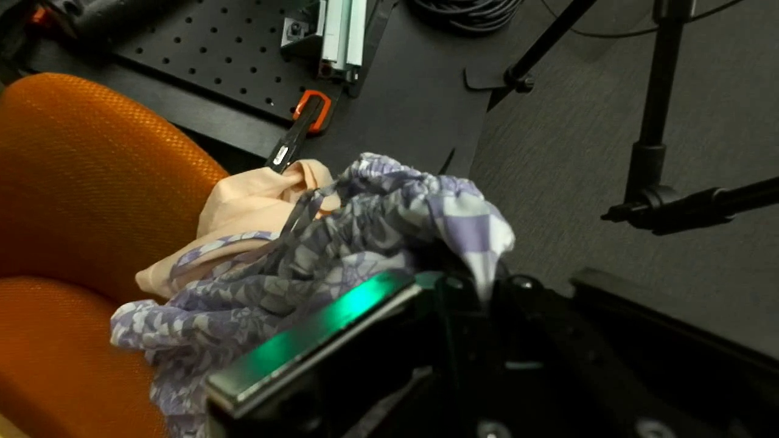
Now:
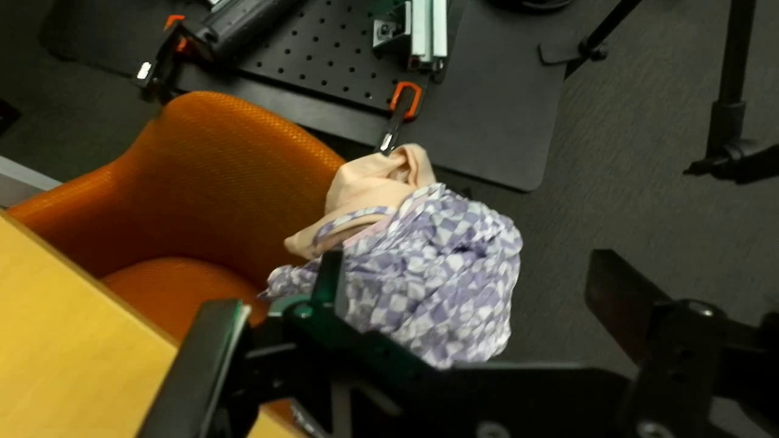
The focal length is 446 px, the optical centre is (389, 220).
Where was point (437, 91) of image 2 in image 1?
[350, 106]
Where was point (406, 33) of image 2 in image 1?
[318, 34]
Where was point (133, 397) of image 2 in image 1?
out of view
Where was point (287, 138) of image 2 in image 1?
[159, 139]
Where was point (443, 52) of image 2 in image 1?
[357, 61]
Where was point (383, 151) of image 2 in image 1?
[276, 166]
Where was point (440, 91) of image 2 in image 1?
[354, 106]
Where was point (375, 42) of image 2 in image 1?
[283, 42]
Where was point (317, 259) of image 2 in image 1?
[183, 290]
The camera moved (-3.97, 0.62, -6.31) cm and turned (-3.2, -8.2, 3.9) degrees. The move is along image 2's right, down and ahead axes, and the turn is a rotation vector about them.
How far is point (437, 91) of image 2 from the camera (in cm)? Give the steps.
Match in image 1: (350, 106)
Lens distortion: small
With the camera's turn undone = (350, 106) rotated by (3.2, 8.2, -3.9) degrees = (405, 80)
Parallax in x = 405 − 437 = -32 px
Pixels from centre = 405 − 389 = 16 px
Depth = (focal length × move right − pixels from centre × move ahead) ÷ parallax = (446 × (-3.97) − 16 × (-6.31)) ÷ (-32) = (-1770.62 − (-100.96)) ÷ (-32) = -1669.66 ÷ (-32) = 52.2 cm
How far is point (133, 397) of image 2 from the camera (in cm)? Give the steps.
Match in image 1: out of view, so can't triangulate
Depth by eye ≈ 44.1 cm
